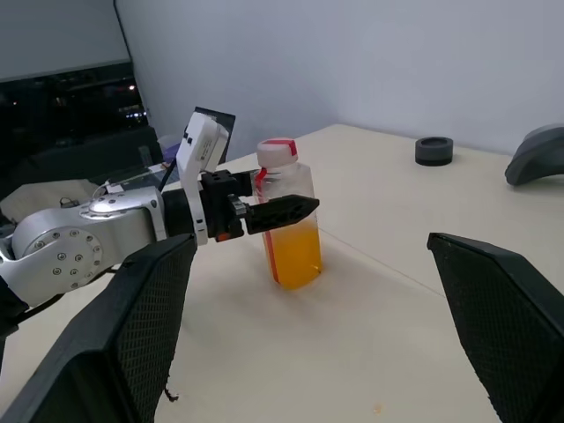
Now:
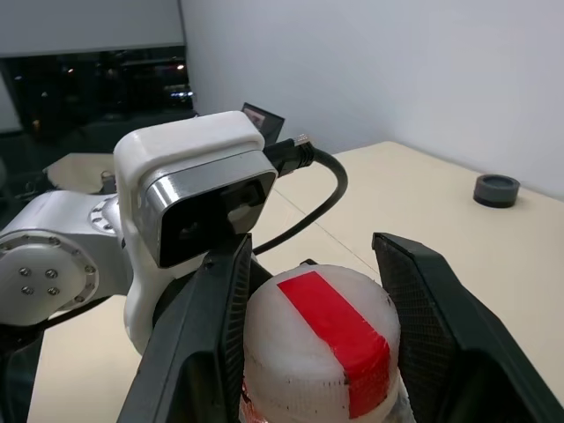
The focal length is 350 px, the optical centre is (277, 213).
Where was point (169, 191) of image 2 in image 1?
moved
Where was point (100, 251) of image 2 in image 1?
moved
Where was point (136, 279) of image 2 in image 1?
moved
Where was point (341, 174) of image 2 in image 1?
moved
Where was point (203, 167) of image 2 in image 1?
moved
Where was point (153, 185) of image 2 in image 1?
moved
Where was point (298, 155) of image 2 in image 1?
moved
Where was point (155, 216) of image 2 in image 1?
moved
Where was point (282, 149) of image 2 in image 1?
moved
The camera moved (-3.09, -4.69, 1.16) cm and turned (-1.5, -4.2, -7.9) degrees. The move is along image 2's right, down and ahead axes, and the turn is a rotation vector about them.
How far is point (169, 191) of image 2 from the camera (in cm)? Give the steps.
In image 1: it moved, so can't triangulate
Depth by eye ≈ 10.3 cm
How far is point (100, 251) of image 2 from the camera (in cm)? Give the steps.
In image 1: it moved, so can't triangulate
Depth by eye ≈ 19.7 cm
